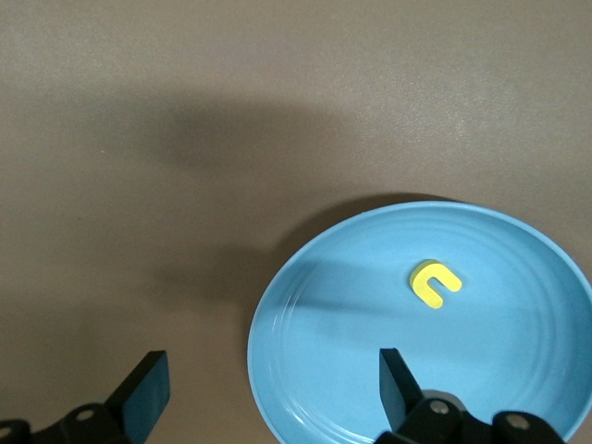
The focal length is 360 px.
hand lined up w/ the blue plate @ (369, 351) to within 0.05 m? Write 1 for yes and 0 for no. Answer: 0
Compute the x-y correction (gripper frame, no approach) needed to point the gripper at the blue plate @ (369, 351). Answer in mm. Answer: right by 56 mm; down by 28 mm
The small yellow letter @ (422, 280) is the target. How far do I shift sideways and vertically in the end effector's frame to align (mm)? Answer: right by 82 mm; up by 23 mm
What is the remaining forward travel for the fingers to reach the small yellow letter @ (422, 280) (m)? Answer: 0.041 m
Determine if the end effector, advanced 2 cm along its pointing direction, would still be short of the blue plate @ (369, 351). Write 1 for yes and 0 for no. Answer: 1
